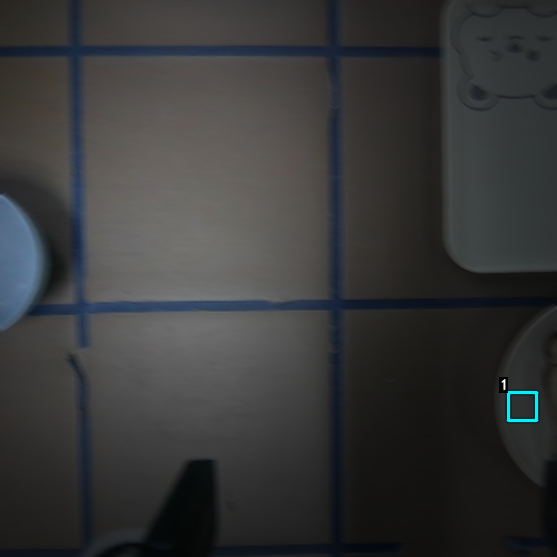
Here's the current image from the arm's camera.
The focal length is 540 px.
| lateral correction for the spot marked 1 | right |
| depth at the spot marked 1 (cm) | 51.2 |
